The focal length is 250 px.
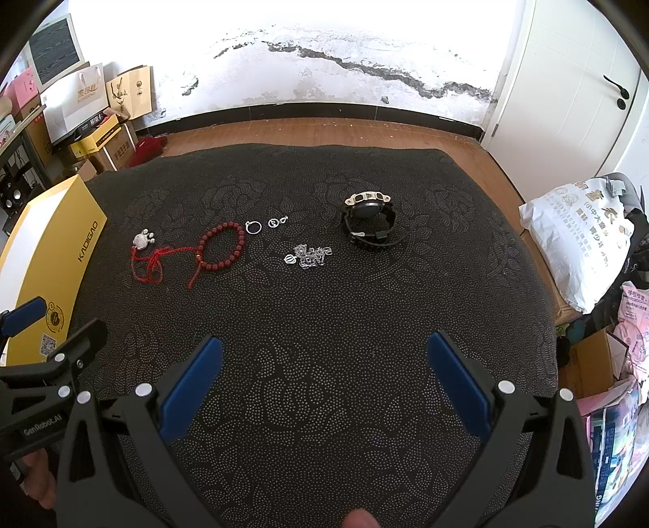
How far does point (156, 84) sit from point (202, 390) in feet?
5.92

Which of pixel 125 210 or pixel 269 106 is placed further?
pixel 269 106

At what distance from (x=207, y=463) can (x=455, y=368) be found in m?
0.22

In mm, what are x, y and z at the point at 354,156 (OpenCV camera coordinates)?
(47, -182, 387)

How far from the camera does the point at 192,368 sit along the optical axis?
0.257 feet

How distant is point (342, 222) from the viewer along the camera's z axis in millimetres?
295

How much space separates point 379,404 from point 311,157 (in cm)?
36.0

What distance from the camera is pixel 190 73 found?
0.98 meters

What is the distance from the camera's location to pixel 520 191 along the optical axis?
1091 mm

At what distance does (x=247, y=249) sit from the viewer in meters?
0.28

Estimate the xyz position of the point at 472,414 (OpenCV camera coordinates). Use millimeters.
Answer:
(49, 50, 63)

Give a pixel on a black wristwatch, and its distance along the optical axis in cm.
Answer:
[369, 223], 29.9 cm

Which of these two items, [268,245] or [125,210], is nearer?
[268,245]

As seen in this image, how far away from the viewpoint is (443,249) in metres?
0.29

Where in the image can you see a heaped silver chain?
(308, 255)

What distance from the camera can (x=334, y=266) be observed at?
0.896 feet

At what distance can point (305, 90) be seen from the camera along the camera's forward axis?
1.21 m

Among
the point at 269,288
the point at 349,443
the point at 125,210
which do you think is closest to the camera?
the point at 349,443

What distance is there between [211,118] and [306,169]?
1.41m
